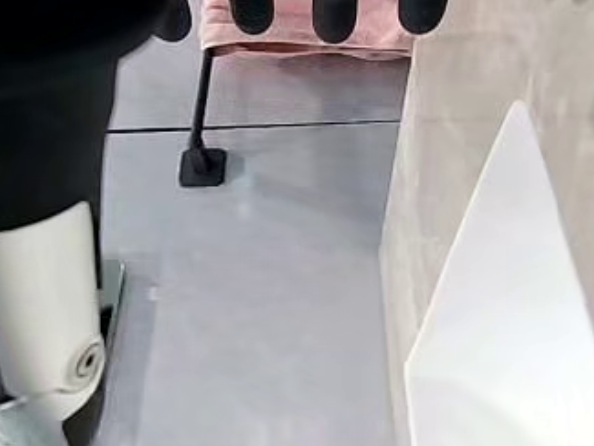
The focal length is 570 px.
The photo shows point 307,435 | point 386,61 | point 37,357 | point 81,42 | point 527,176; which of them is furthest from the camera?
point 386,61

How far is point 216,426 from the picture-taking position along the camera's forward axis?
0.59 metres

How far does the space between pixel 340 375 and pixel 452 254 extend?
341mm

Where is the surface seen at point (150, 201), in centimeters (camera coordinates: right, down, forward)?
(-19.7, -2.9, 77.8)

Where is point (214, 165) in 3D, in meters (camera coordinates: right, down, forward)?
(-0.113, -0.080, 0.797)

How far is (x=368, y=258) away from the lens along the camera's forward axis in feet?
2.31

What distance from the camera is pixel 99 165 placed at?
73 millimetres

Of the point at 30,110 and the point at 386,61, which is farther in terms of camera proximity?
the point at 386,61

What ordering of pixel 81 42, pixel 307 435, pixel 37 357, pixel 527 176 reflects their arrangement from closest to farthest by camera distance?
pixel 81 42, pixel 37 357, pixel 527 176, pixel 307 435

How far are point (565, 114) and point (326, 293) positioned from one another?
53.5cm

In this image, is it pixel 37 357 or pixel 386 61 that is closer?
pixel 37 357

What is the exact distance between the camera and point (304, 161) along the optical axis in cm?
80.7

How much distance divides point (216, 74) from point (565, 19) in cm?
81.4

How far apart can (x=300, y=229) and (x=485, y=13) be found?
517 mm

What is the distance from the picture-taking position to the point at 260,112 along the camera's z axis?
0.87 metres

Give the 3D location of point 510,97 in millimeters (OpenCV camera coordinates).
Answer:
(74, -43, 201)

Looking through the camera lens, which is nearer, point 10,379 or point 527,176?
point 10,379

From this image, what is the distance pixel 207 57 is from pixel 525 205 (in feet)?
2.60

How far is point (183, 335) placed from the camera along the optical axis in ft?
2.15

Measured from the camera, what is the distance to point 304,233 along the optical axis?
2.401 ft

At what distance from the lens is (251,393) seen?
23.92 inches

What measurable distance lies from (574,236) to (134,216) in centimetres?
68.0

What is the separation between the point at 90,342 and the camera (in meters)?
0.10
